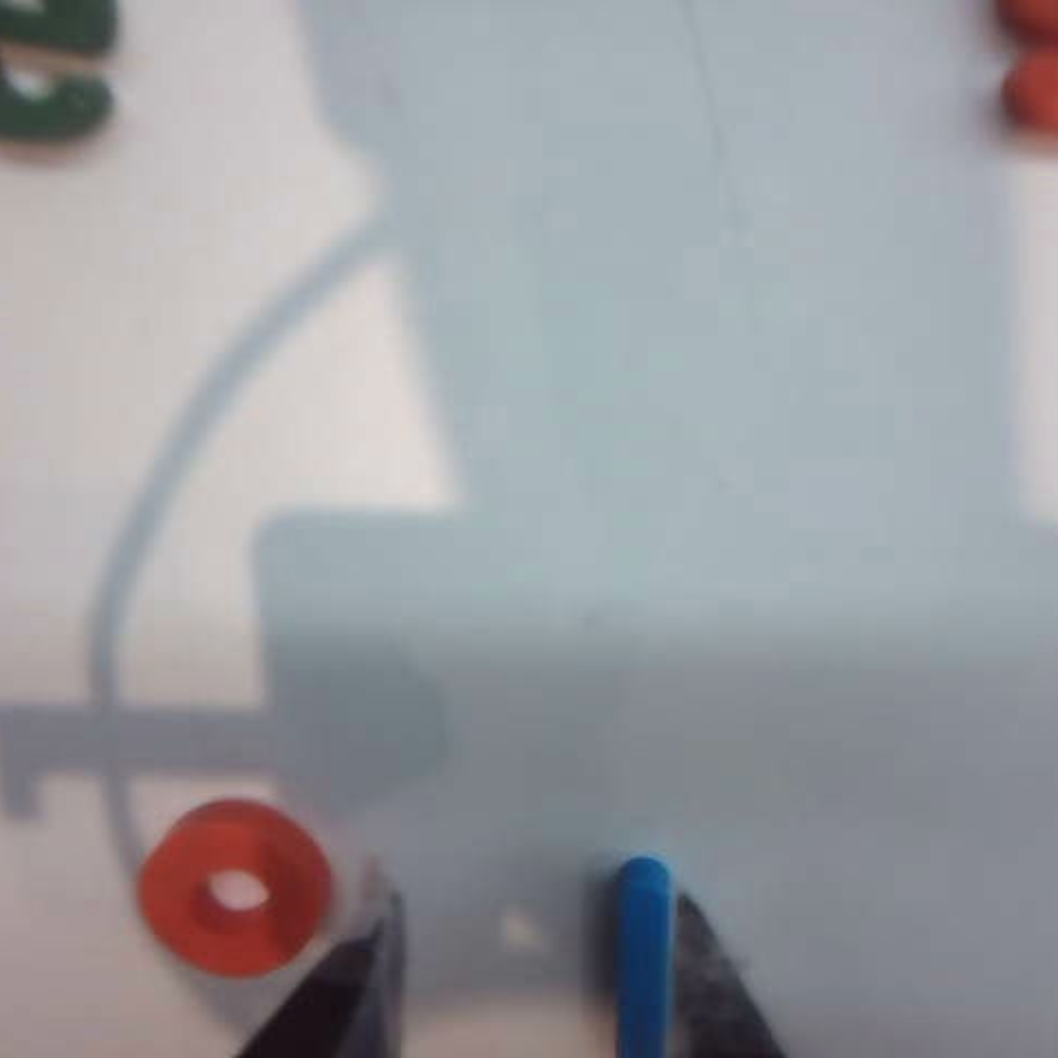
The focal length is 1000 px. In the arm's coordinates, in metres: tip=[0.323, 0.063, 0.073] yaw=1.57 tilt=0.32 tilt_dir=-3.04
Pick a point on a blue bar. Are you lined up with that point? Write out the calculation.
Blue bar: at (644, 880)
Going straight down, the gripper lands at: (573, 735)
Offset right in the image: about 0.010 m
Offset up in the image: about -0.020 m
Image right, in the arm's axes = (cos(yaw), sin(yaw)) = (cos(1.57), sin(1.57)) = (0.001, 1.000)
Image up, in the arm's axes = (-sin(yaw), cos(yaw)) = (-1.000, 0.001)
Move = offset right * image right + offset up * image up = 0.010 * (0.001, 1.000) + (-0.020) * (-1.000, 0.001) = (0.020, 0.010) m
New position = tip + move = (0.323, 0.063) + (0.020, 0.010) = (0.343, 0.073) m
Length of the move = sqrt(0.020^2 + 0.010^2) = 0.022 m
Lined up (within 0.02 m)? 0.022 >= 0.02, so no
